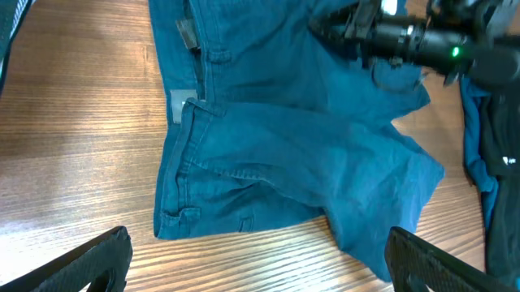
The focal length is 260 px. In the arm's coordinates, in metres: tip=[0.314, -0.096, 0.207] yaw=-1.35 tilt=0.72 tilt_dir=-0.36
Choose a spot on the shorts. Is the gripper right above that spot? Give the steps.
Shorts: pixel (283, 145)
Spot straight below the gripper: (178, 202)
Error right in the picture ≈ 0.116 m
Error up in the picture ≈ 0.063 m
Picture right, in the arm's axes = (cos(yaw), sin(yaw)) = (cos(-1.35), sin(-1.35)) = (0.219, -0.976)
Picture up, in the arm's axes = (-sin(yaw), cos(yaw)) = (0.976, 0.219)
Move = error right · picture right + error up · picture up = 0.116 · (0.219, -0.976) + 0.063 · (0.976, 0.219) = (0.087, -0.099) m
New position = tip + move = (0.314, -0.096) + (0.087, -0.099) = (0.401, -0.195) m
Distance to move = √(0.087² + (-0.099)²) = 0.132 m
Lined up (within 0.02 m)? 0.132 ≥ 0.02, so no
